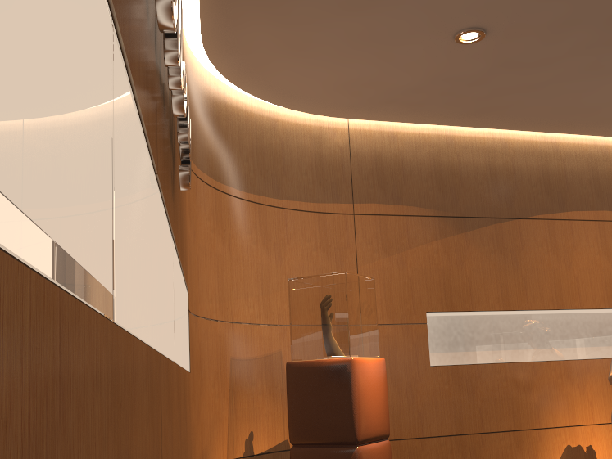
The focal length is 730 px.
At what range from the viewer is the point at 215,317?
4340mm

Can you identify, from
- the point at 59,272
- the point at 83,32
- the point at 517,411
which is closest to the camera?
the point at 59,272

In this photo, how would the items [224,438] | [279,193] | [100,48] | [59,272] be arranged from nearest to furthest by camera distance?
[59,272], [100,48], [224,438], [279,193]

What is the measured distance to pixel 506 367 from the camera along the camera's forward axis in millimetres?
5570

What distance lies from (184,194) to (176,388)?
1.48m

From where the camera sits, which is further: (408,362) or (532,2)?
(408,362)

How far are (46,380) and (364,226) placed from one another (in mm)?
5004

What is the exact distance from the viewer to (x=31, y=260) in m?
0.49

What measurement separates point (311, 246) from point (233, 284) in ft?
2.73

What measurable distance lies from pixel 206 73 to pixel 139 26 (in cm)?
340

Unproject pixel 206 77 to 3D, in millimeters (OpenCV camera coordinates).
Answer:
(-631, -960, 4630)

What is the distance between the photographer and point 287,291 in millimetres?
5031

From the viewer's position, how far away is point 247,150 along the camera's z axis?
4.99 metres

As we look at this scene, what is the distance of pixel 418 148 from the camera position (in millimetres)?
5742

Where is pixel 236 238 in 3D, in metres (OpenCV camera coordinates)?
(-0.45, 0.06, 4.72)

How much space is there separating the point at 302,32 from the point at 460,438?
3.13 meters

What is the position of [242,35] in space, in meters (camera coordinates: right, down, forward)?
(-0.36, -1.09, 4.13)

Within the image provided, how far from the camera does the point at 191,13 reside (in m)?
3.97

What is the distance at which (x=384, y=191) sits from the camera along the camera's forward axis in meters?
5.57

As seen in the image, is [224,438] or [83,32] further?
[224,438]

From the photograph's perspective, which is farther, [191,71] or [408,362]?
[408,362]

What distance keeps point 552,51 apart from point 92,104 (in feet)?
14.0

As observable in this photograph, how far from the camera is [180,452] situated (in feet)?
7.75
